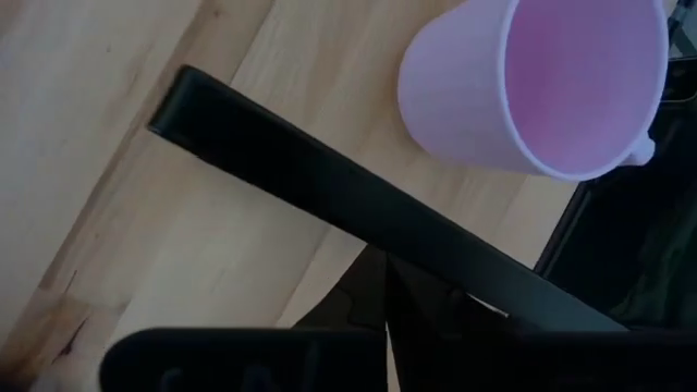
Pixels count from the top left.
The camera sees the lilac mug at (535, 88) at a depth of 8 inches.
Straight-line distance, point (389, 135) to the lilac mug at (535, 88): 3 inches.
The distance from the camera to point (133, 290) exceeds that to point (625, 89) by 2 inches.
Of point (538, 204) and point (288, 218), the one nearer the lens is point (288, 218).
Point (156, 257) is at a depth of 9 inches.
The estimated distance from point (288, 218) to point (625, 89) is 8 inches.
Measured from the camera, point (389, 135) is 8 inches away.
